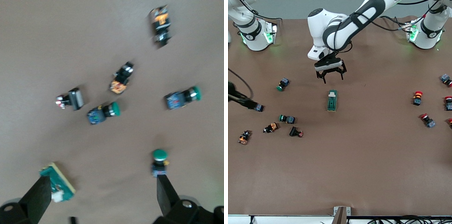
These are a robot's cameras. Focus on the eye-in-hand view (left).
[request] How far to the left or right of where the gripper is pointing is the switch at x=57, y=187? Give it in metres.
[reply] It comes to 0.153 m to the left.
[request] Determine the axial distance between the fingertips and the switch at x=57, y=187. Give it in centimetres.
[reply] Roughly 33.2 cm ahead of the tips.
